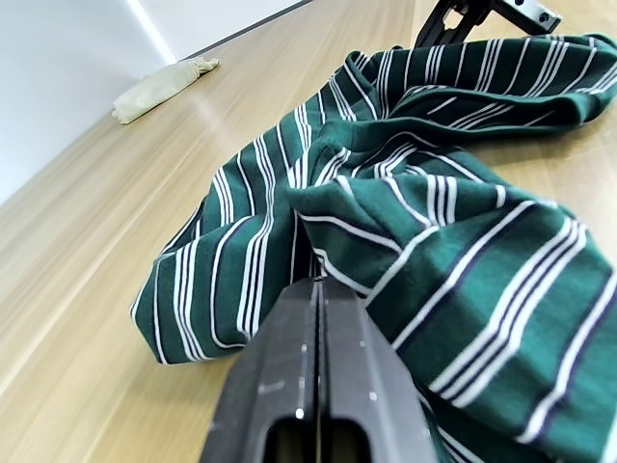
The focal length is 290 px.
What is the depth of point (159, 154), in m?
0.381
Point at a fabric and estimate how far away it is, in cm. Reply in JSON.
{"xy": [434, 241], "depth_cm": 7.3}
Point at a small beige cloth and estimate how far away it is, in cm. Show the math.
Position in the image: (164, 79)
Edge pixels: (113, 115), (203, 59)
Span in the image = √((203 − 113)² + (115 − 59)²) = 106 px
Physical span ≈ 20.3 cm
Depth = focal length × physical span / span in the image = 290 × 20.3 / 106 = 55.5 cm
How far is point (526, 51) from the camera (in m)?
0.172
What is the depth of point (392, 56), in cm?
21.3
